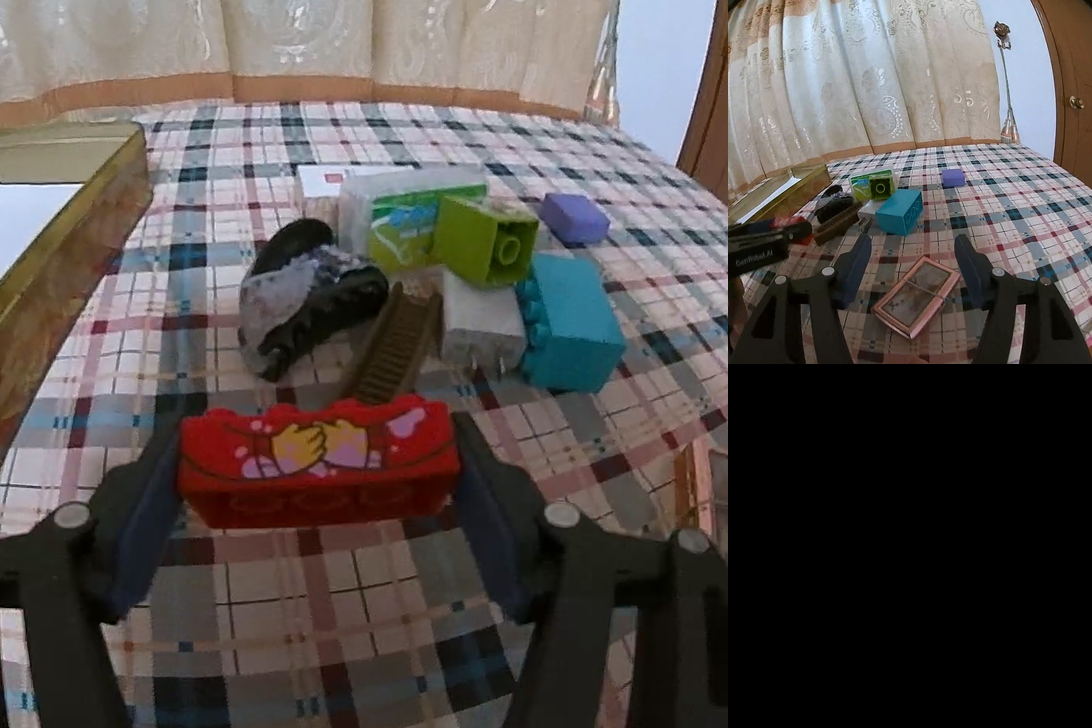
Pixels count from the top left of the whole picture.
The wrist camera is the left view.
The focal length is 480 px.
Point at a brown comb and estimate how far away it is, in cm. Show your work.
Pixel: (393, 344)
Edge pixels: (370, 336), (423, 362)
Size in pixels = √((423 - 370)² + (362 - 336)²) = 59 px
Real size ≈ 2.4 cm
Distance = focal length · real size / size in pixels = 480 · 2.4 / 59 = 19.5 cm
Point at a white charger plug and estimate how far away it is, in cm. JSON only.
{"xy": [479, 325], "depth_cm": 19.5}
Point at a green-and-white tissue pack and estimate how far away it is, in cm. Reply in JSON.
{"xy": [393, 219], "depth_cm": 22.1}
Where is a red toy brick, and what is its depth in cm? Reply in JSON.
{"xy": [319, 463], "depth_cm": 10.0}
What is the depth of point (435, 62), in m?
0.47
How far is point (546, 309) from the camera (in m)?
0.19
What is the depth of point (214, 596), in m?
0.12
